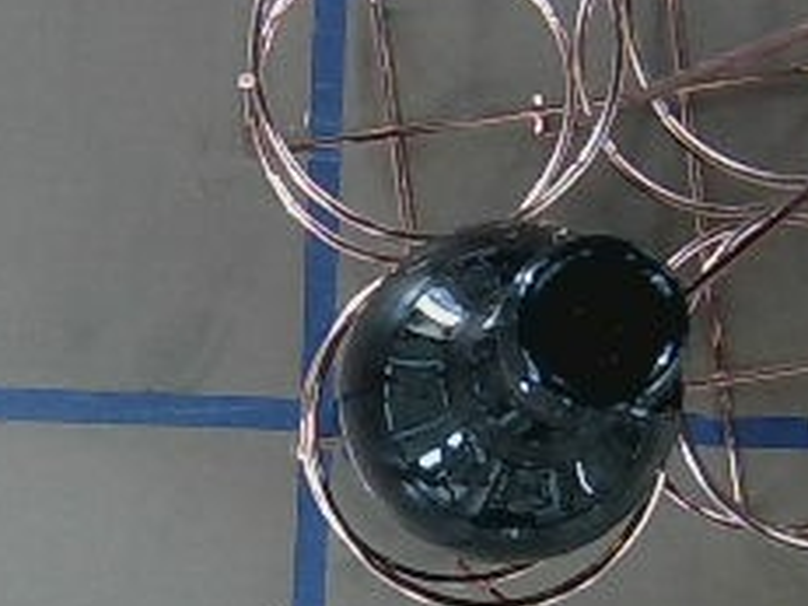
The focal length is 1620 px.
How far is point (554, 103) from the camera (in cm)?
48.4
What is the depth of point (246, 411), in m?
0.491
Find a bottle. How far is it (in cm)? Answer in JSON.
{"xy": [508, 387], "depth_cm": 24.7}
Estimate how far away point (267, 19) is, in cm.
45.7
